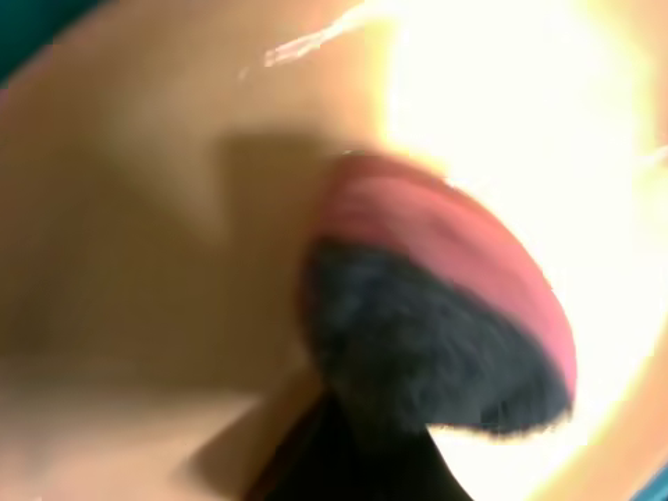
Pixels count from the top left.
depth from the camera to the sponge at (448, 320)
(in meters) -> Roughly 0.078 m from the viewpoint.
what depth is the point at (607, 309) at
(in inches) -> Approximately 4.4 in.
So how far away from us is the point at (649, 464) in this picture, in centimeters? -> 13.0 cm or so.
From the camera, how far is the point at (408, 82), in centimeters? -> The camera is 7.4 cm from the point at (408, 82).
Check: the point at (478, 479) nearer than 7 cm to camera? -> Nope
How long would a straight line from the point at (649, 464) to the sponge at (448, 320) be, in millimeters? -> It comes to 106 mm.
